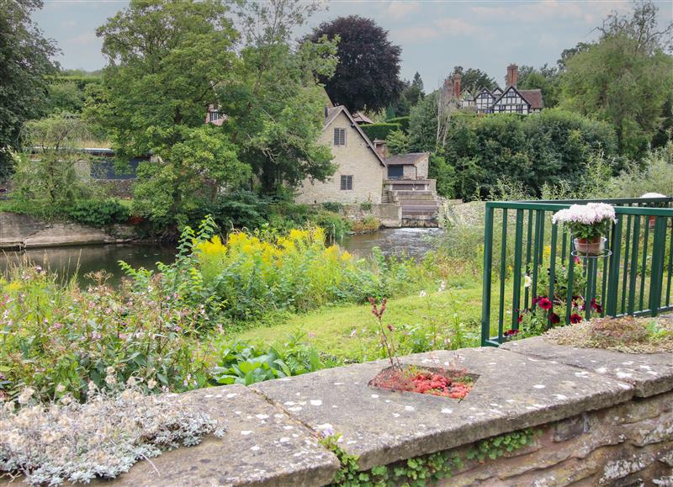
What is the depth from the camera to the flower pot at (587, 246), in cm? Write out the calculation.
Edges: (574, 247), (605, 245)
Physical size parallel to the image plane: about 22.0 cm
Size in pixels = sqrt((605 - 574)^2 + (247 - 245)^2) = 31 px
Focal length: about 570 px
Distance from the camera = focal length * physical size / size in pixels = 570 * 22.0 / 31 = 404.5 cm
